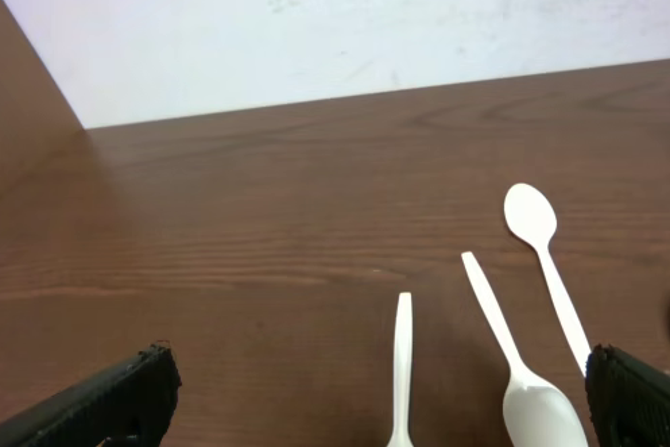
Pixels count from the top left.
> If the robot turns its camera a little to the right, does the white handle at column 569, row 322 move toward the middle of the view?
yes
> If you ran np.flipud on the photo, which side would the white handle appear on, left or right?
right
